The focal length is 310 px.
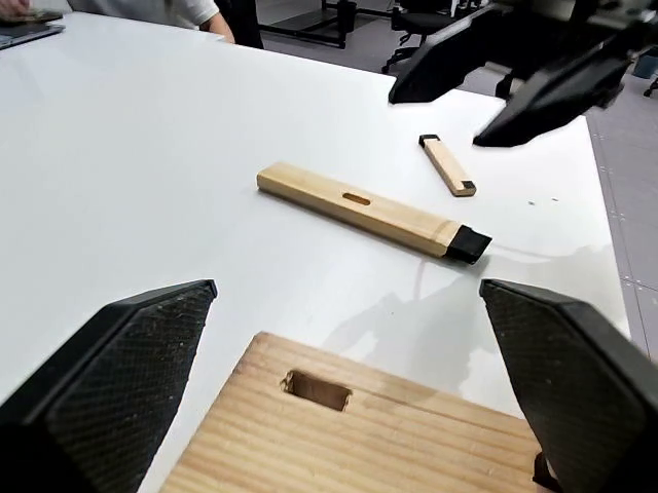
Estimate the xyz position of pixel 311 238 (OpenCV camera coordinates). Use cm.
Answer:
(-2.5, -2.6, 29.3)

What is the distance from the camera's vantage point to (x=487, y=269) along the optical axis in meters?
0.28

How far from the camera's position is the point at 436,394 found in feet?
0.57

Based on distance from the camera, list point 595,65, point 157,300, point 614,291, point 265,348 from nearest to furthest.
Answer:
point 157,300, point 595,65, point 265,348, point 614,291

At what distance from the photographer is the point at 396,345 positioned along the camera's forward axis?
22.3cm

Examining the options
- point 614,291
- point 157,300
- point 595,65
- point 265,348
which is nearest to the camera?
point 157,300

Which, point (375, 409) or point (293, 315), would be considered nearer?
point (375, 409)

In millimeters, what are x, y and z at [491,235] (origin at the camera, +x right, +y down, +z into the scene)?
(151, -30, 305)

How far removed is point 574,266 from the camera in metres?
0.29

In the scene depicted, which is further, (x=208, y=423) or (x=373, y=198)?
(x=373, y=198)

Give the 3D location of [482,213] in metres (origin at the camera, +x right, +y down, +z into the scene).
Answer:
(0.153, -0.057, 0.330)

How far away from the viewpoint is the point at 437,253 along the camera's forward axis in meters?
0.27

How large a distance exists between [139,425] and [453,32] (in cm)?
22.3

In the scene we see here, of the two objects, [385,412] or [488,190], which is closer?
[385,412]

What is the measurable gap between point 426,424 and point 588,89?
174 millimetres

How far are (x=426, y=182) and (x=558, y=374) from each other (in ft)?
1.08

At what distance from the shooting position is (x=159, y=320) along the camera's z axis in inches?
2.83

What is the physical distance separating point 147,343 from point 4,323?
254 mm

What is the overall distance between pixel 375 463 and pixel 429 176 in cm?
31.6

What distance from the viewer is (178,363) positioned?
0.260 feet

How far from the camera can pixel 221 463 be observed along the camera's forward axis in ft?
0.48

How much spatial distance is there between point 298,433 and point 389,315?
0.11 m

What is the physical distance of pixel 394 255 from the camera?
0.28 metres
